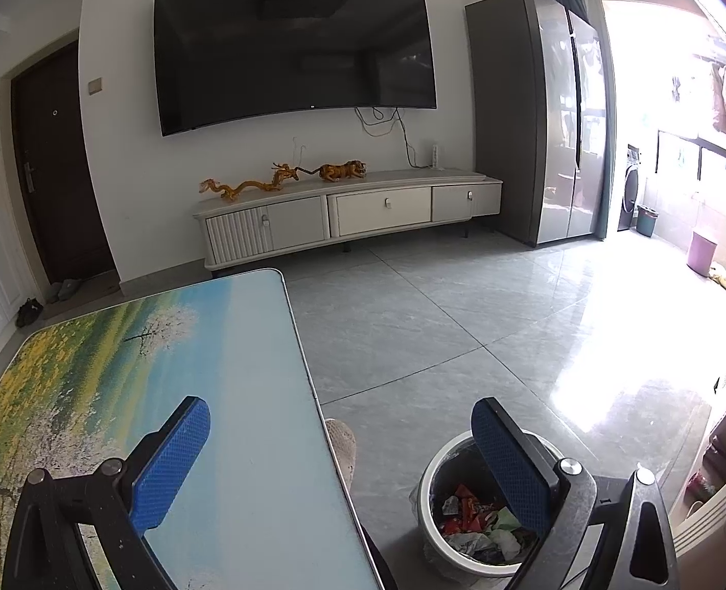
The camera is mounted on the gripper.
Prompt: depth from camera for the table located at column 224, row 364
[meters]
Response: 0.32 m.

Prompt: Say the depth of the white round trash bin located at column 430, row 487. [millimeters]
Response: 376 mm.

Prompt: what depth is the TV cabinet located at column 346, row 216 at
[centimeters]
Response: 157 cm.

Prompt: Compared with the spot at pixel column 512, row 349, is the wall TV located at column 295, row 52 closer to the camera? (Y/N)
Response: N.

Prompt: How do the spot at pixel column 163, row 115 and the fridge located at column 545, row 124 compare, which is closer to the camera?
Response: The spot at pixel column 163, row 115.

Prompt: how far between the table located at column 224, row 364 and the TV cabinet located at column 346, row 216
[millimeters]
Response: 1344 mm.

